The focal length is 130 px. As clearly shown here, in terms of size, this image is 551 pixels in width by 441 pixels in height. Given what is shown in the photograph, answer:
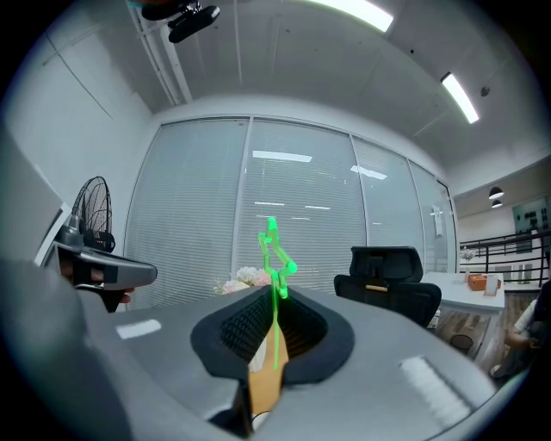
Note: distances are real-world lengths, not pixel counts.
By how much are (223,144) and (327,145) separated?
1.014 meters

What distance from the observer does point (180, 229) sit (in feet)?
2.882

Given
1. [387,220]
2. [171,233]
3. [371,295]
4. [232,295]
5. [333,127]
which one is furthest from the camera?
[333,127]

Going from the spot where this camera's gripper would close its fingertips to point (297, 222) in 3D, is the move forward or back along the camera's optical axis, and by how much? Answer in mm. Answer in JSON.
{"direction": "forward", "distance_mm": 869}

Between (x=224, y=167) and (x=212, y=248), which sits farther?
(x=224, y=167)

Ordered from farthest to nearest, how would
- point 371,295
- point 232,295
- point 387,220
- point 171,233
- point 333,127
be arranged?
point 333,127 > point 387,220 > point 171,233 > point 371,295 > point 232,295

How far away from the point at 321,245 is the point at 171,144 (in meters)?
1.703

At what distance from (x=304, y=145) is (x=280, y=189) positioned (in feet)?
1.799

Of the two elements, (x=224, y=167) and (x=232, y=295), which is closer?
(x=232, y=295)

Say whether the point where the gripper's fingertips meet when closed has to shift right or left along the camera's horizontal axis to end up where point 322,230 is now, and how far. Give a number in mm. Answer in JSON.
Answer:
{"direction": "right", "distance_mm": 381}

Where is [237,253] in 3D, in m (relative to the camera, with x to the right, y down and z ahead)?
(-0.266, 0.236, 0.893)

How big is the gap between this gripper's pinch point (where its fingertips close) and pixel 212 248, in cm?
90.7

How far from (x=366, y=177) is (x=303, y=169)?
694mm

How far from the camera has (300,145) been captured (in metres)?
1.123

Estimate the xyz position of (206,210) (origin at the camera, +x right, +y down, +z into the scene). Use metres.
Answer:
(-0.522, -0.076, 0.927)

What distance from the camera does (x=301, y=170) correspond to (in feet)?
3.497

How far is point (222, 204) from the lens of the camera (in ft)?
3.110

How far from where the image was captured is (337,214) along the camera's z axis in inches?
40.24

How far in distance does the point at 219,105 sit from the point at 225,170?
934 mm

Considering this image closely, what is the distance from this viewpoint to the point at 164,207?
893 mm

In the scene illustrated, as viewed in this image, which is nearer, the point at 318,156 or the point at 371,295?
the point at 371,295

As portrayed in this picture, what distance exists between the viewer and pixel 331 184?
42.17 inches

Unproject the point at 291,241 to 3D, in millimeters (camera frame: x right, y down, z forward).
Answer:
(123, 155, 945)

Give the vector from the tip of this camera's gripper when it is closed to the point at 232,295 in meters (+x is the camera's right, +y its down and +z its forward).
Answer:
(-0.023, 0.001, -0.022)

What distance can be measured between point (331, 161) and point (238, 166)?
847mm

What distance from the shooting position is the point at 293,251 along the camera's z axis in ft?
3.062

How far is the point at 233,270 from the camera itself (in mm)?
869
